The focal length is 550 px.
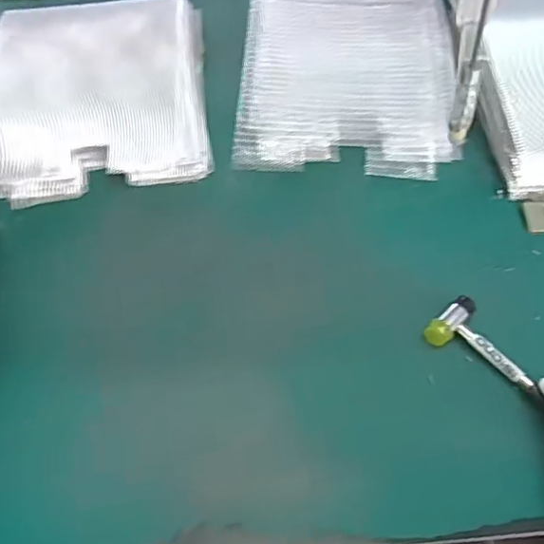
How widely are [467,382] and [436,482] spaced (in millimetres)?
126

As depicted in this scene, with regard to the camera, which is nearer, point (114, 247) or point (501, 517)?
point (501, 517)

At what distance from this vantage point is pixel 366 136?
0.707 metres

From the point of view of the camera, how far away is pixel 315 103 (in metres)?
0.725

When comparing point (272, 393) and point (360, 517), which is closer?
point (360, 517)

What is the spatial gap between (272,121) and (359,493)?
48.3 centimetres

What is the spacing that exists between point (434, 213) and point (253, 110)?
26.4cm

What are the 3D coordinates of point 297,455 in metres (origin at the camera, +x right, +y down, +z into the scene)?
(0.034, 0.241, 0.725)

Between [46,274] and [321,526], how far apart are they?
1.535 ft

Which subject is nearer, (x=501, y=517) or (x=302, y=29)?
(x=501, y=517)

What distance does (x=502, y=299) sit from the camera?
0.628 metres

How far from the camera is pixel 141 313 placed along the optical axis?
747 mm

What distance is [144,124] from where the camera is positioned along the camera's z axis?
700 mm

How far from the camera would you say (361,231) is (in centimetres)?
73.0

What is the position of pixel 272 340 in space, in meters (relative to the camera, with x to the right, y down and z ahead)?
(0.001, 0.094, 0.758)

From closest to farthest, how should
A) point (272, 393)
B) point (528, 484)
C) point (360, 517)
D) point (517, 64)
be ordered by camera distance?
point (528, 484) < point (360, 517) < point (272, 393) < point (517, 64)

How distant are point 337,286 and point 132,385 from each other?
303 mm

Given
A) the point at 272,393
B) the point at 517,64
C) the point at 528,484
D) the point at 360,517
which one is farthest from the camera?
the point at 517,64

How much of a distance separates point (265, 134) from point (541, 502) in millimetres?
527

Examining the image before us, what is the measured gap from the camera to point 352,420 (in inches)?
28.19

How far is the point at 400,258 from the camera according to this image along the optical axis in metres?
0.707

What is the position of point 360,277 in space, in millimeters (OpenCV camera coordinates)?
(116, 8, 731)

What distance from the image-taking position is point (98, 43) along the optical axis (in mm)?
769
